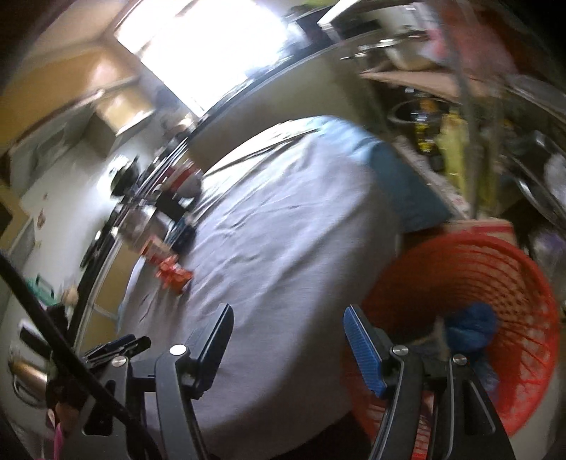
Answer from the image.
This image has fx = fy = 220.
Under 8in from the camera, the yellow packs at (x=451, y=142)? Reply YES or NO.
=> NO
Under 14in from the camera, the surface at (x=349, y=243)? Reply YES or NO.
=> YES
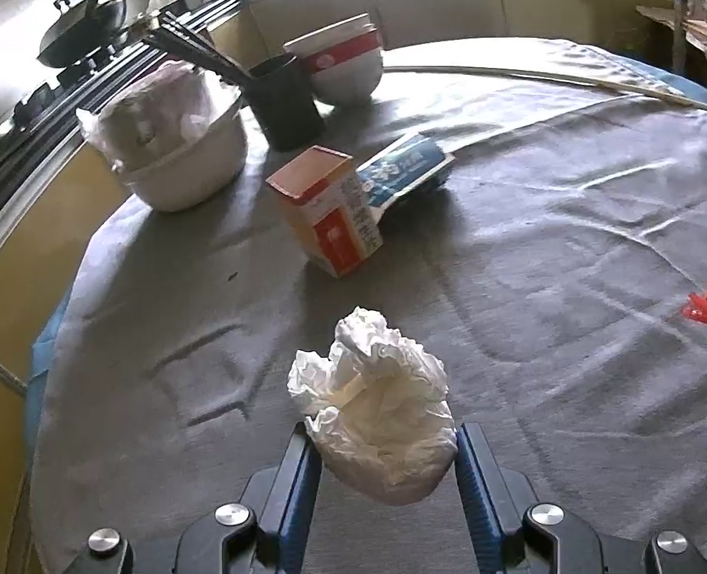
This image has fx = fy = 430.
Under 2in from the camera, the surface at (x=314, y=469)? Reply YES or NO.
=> NO
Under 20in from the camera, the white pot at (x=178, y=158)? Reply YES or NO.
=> YES
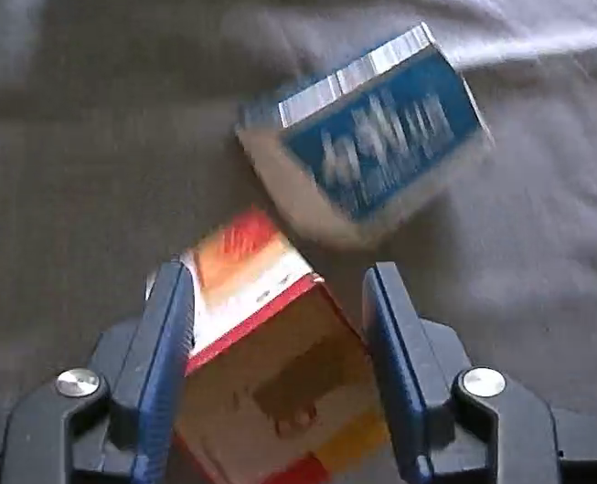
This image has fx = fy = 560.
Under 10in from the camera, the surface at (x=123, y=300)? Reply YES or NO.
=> YES
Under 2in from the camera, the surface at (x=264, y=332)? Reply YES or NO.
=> NO
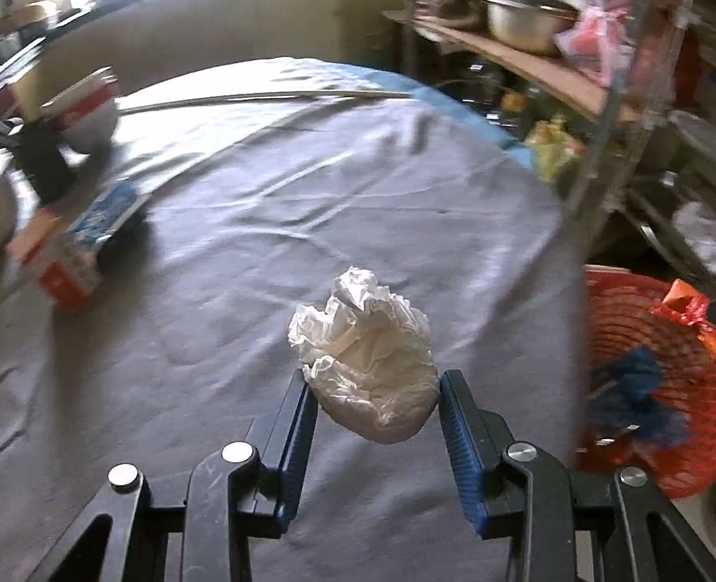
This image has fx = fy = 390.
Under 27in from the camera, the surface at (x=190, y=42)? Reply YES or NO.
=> NO
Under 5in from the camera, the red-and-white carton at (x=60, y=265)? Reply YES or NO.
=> NO
